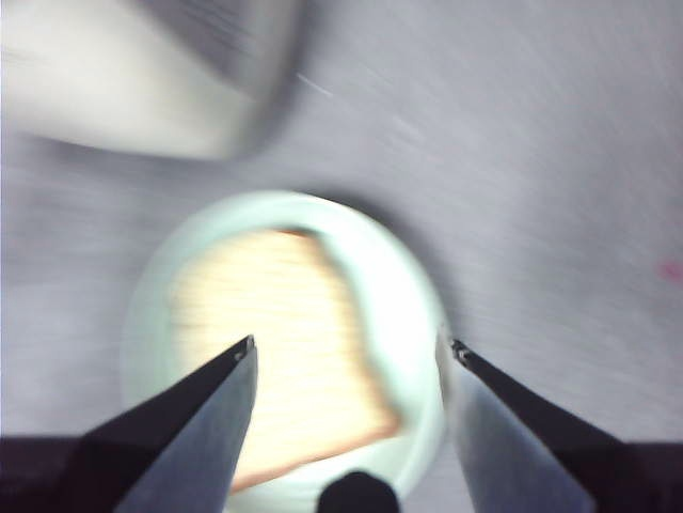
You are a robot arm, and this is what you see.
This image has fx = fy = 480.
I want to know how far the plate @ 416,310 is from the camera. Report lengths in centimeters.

27.2 cm

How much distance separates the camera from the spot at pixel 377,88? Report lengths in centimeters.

32.2 cm

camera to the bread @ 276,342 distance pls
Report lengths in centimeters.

28.9 cm

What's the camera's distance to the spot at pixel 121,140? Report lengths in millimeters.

333 mm

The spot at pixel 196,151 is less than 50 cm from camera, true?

yes

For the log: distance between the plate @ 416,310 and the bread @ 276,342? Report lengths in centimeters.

8.6 cm

